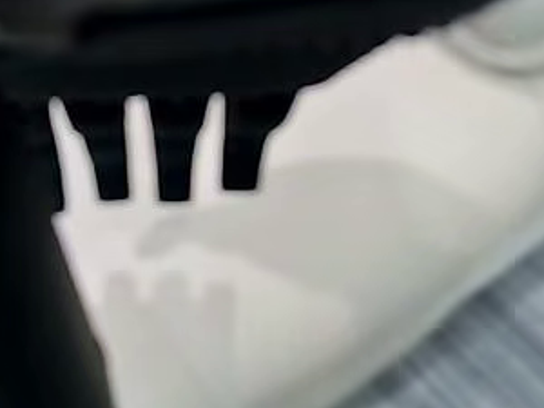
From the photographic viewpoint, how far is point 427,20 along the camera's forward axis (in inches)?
2.52

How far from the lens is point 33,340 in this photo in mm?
72

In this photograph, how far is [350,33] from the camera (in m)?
0.06

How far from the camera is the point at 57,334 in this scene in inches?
3.01

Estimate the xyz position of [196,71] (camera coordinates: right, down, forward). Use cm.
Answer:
(-0.9, -1.6, 6.5)

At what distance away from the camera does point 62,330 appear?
78 millimetres

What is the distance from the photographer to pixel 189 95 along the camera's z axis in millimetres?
70

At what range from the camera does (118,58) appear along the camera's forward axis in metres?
0.06

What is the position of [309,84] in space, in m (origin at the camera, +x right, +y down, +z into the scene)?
(0.004, -0.015, 0.073)

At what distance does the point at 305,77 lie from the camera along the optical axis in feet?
0.23

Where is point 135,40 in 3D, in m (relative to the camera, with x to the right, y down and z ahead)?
(-0.015, -0.018, 0.057)

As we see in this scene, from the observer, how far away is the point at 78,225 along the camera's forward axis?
24.1 centimetres
